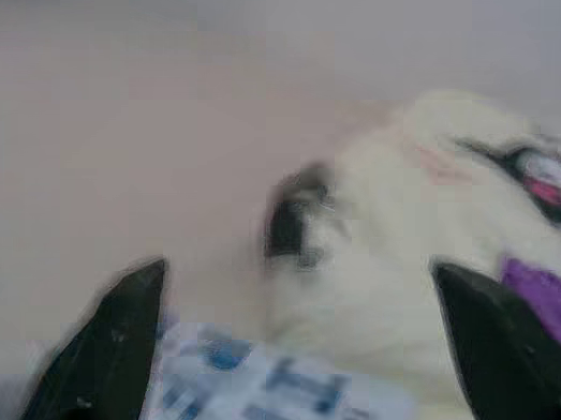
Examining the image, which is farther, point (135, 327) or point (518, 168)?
point (518, 168)

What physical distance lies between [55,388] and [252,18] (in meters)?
0.92

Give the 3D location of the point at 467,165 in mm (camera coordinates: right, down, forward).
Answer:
(265, -64, 620)

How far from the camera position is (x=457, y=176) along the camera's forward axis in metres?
0.57

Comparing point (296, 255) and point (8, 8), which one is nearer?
point (296, 255)

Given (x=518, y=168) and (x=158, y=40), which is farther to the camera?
(x=158, y=40)

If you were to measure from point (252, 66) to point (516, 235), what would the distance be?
23.56 inches

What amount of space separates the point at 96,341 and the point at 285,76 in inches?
32.79

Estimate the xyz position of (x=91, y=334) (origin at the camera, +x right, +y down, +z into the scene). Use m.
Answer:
(-0.034, 0.022, 0.076)

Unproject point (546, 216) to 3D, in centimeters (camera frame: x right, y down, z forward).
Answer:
(30.3, 0.8, 49.9)

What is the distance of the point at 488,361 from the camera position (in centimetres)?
8.4

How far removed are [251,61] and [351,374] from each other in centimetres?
76.1

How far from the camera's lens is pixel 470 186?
0.55 metres

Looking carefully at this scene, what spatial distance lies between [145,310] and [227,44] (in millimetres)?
903

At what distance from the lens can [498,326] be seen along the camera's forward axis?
0.266 feet

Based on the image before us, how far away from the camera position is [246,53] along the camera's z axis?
89.7 cm

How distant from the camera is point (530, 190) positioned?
57.2 cm

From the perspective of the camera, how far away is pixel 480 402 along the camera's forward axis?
86 millimetres

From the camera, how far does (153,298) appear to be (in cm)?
9.7

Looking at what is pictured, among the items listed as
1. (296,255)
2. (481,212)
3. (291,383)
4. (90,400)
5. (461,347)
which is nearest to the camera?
(90,400)

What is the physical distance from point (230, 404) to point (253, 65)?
760mm

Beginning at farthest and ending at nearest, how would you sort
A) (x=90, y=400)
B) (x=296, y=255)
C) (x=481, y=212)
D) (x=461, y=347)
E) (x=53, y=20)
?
1. (x=53, y=20)
2. (x=481, y=212)
3. (x=296, y=255)
4. (x=461, y=347)
5. (x=90, y=400)

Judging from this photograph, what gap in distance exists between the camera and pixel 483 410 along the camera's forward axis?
8.5 cm
